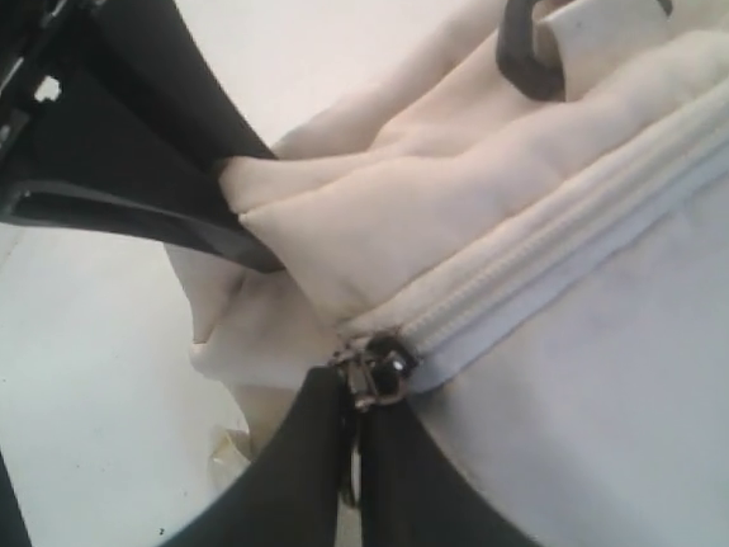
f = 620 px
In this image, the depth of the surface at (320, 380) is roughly 11.1 centimeters.
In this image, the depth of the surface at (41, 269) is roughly 38.5 centimeters.
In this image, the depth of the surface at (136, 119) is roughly 12.7 centimeters.
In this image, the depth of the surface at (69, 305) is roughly 37.9 centimeters.
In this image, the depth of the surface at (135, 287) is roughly 37.3 centimeters.
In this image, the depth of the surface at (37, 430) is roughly 37.3 centimeters.
